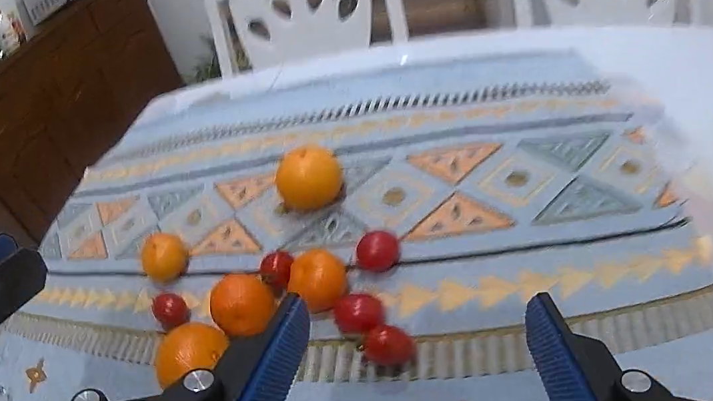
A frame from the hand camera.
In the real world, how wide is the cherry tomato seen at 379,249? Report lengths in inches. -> That'd be about 1.2 in.
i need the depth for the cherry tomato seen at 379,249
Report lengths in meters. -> 0.281 m from the camera.
